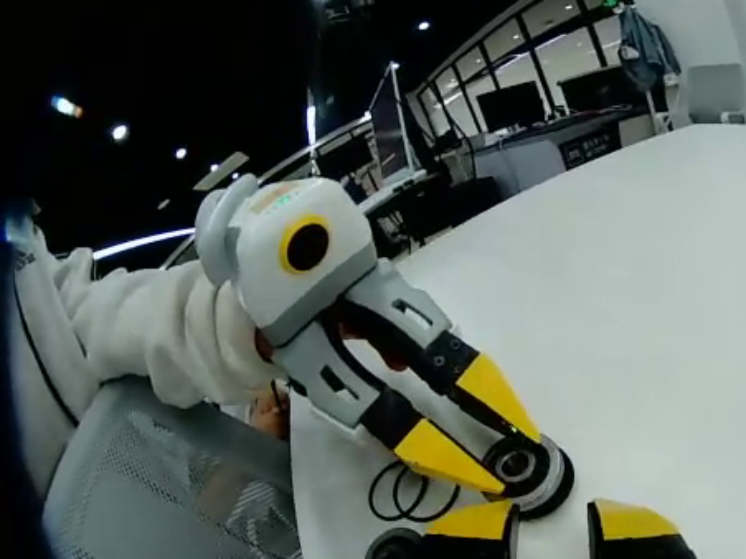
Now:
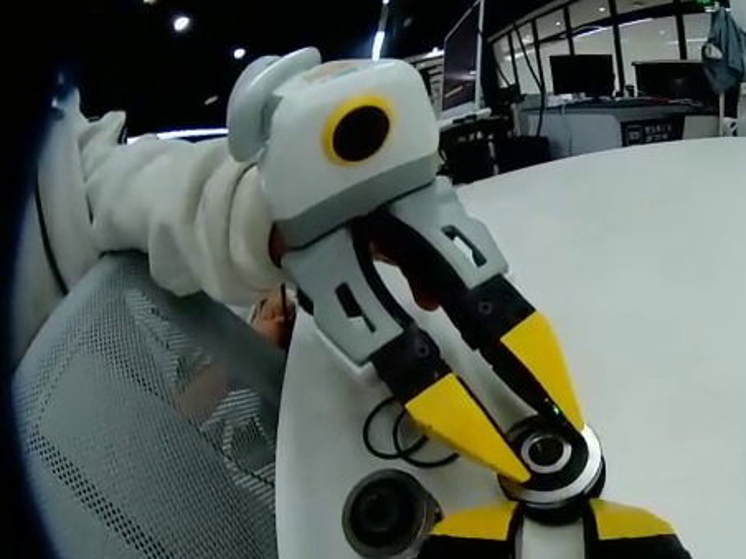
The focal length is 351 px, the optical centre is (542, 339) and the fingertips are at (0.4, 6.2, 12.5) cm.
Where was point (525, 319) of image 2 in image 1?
[473, 362]
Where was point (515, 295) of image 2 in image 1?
[461, 345]
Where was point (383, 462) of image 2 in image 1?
[390, 523]
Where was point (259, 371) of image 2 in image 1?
[267, 464]
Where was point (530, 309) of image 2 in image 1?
[475, 353]
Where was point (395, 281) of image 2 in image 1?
[365, 353]
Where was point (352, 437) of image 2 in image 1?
[360, 506]
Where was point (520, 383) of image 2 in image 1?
[482, 414]
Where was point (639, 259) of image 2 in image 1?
[584, 288]
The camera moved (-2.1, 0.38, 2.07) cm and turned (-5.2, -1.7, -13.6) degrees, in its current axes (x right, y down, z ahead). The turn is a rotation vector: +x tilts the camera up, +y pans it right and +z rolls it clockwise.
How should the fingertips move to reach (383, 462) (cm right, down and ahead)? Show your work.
In image 1: (390, 523)
Lens distortion: too large to triangulate
Depth ≈ 15.5 cm
Right of the camera ≈ -7.9 cm
Down from the camera ≈ 6.2 cm
Offset = (right, down, depth) - fingertips = (-7.9, 6.2, 15.5) - (0.4, 6.2, 12.5) = (-8.3, 0.0, 3.0) cm
Would the fingertips close on that exact spot? no
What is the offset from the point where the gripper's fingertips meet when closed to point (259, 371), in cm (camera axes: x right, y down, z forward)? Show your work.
In image 1: (267, 464)
Lens distortion: too large to triangulate
Depth ≈ 21.9 cm
Right of the camera ≈ -23.3 cm
Down from the camera ≈ 2.7 cm
Offset = (right, down, depth) - fingertips = (-23.3, 2.7, 21.9) - (0.4, 6.2, 12.5) = (-23.7, -3.5, 9.4) cm
Would the fingertips close on that exact spot? no
